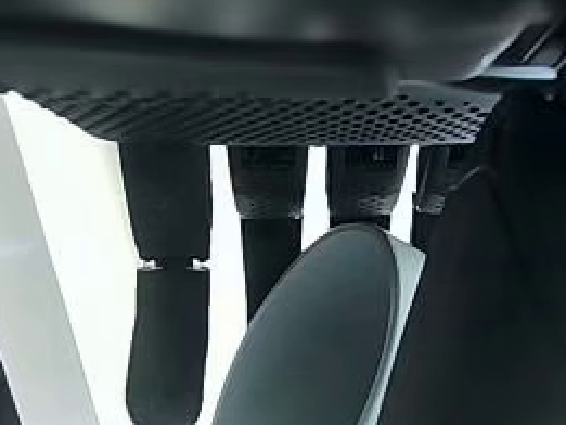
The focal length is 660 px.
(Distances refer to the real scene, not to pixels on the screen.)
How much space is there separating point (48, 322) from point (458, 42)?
32.0cm

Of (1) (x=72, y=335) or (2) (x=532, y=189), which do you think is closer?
(2) (x=532, y=189)

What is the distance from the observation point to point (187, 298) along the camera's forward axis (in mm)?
157

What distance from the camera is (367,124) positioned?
4.30 inches

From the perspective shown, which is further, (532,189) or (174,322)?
(174,322)

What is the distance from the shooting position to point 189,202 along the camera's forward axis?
0.150 metres

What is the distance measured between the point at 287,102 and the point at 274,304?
6.5 cm

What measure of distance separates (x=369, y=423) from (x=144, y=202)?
0.072 meters

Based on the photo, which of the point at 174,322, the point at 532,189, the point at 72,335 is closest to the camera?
the point at 532,189

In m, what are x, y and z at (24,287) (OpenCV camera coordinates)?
(-0.131, 0.039, 0.336)

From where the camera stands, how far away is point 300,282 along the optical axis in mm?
145

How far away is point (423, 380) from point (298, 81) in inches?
1.32

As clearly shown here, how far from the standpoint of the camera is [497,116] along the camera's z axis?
0.221 feet

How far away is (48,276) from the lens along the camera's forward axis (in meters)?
0.335

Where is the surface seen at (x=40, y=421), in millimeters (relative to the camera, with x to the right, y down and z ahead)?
(-129, 112, 346)

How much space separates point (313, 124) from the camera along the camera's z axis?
10.8cm

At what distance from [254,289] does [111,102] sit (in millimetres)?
93

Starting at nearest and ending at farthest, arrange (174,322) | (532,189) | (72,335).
(532,189) → (174,322) → (72,335)

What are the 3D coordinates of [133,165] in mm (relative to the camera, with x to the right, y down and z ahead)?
(-33, -10, 145)

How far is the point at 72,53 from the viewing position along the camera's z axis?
2.39 inches

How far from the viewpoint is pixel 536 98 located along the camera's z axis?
6.2cm

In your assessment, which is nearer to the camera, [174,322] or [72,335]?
[174,322]
